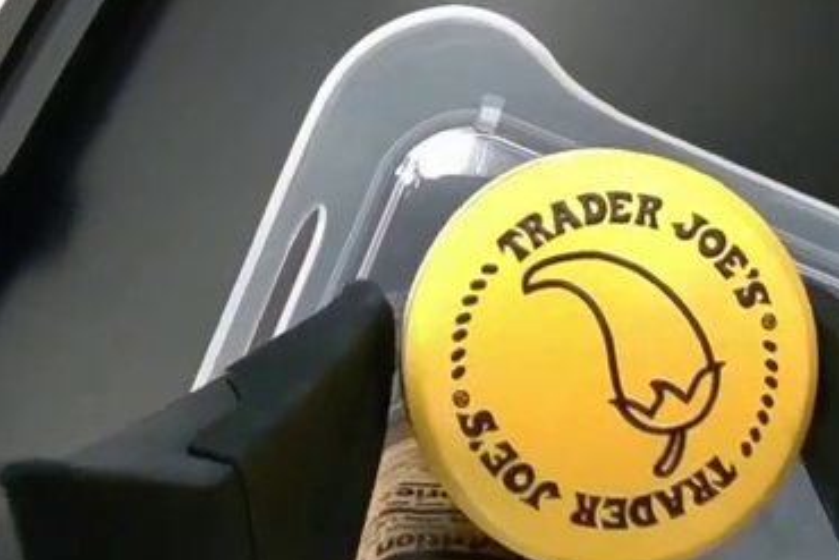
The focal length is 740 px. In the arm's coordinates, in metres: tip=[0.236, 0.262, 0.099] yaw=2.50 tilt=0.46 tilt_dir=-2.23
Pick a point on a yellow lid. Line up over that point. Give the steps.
Yellow lid: pixel (606, 357)
Where the gripper would land: (581, 318)
Gap right in the image: about 0.001 m
Gap up in the image: about -0.003 m
Image right, in the arm's axes = (cos(yaw), sin(yaw)) = (cos(2.50), sin(2.50)) = (-0.801, 0.598)
Image up, in the arm's axes = (-sin(yaw), cos(yaw)) = (-0.598, -0.801)
Move = gap right * image right + gap up * image up = 0.001 * (-0.801, 0.598) + (-0.003) * (-0.598, -0.801) = (0.001, 0.003) m
Target = tip + move = (0.236, 0.262) + (0.001, 0.003) = (0.237, 0.265) m
Length of the move = sqrt(0.001^2 + 0.003^2) = 0.003 m
Lined up before moving (within 0.02 m)? 0.003 < 0.02, so yes
